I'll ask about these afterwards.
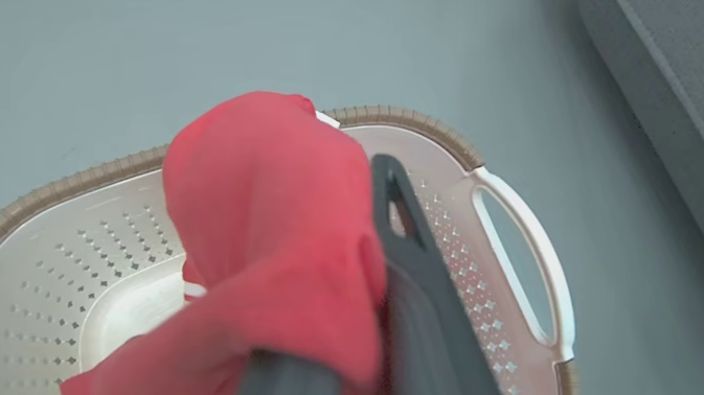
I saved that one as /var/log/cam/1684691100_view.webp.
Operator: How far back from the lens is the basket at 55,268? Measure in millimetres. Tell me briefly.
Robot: Around 306mm.
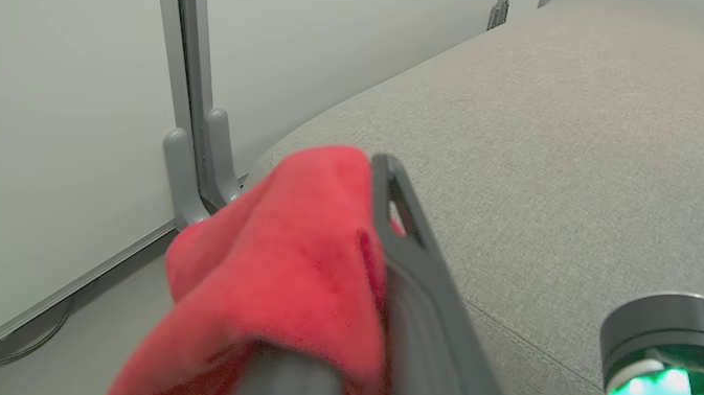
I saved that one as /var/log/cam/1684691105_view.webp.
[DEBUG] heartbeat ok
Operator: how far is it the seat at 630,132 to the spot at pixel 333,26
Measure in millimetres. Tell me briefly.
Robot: It's about 563mm.
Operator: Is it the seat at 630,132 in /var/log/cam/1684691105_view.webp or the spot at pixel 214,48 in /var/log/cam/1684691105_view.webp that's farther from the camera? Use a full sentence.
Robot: The spot at pixel 214,48 in /var/log/cam/1684691105_view.webp is the more distant one.
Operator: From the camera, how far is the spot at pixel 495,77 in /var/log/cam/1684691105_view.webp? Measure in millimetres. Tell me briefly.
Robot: I'd say 678mm.
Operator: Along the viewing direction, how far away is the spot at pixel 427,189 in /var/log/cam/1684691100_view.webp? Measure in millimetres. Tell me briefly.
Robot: Roughly 336mm from the viewpoint.
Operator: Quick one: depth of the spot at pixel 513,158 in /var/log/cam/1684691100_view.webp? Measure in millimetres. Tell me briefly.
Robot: Roughly 493mm from the viewpoint.
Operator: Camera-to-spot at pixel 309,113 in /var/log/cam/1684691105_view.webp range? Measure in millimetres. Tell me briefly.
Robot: Roughly 1000mm from the viewpoint.
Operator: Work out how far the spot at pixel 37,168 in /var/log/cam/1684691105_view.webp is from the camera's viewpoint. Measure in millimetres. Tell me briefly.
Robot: Its depth is about 614mm.
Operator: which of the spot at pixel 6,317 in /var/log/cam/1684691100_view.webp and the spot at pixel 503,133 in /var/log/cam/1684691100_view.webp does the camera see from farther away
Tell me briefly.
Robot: My answer is the spot at pixel 503,133 in /var/log/cam/1684691100_view.webp.
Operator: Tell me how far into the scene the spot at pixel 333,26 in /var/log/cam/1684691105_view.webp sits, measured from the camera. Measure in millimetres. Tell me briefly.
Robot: Approximately 929mm.
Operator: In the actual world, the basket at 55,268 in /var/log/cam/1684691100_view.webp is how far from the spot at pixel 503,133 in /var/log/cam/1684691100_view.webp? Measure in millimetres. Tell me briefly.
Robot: I get 390mm.
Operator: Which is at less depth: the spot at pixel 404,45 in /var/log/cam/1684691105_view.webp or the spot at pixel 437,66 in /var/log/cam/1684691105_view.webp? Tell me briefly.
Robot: The spot at pixel 437,66 in /var/log/cam/1684691105_view.webp.
